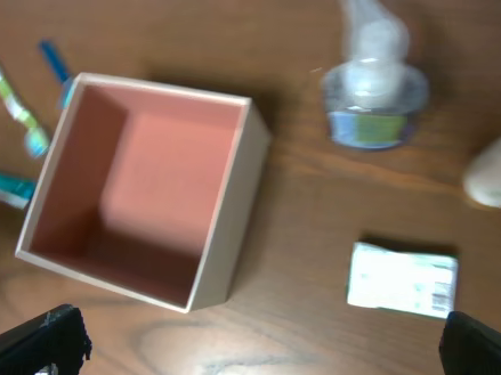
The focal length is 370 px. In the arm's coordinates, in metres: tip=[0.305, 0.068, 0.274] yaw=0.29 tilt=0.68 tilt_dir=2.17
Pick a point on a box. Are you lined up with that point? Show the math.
Box: at (136, 223)
Spot straight below the gripper: (328, 298)
Gap right in the image ~ -0.219 m
Gap up in the image ~ 0.082 m
Image right, in the arm's axes = (cos(yaw), sin(yaw)) = (cos(0.29), sin(0.29)) = (0.958, 0.286)
Image up, in the arm's axes = (-sin(yaw), cos(yaw)) = (-0.286, 0.958)
Move = gap right * image right + gap up * image up = -0.219 * (0.958, 0.286) + 0.082 * (-0.286, 0.958) = (-0.233, 0.016) m
Goal = tip + move = (0.305, 0.068) + (-0.233, 0.016) = (0.072, 0.084) m
Distance to move = sqrt((-0.233)**2 + 0.016**2) = 0.234 m
Lined up (within 0.02 m)? 0.234 >= 0.02, so no
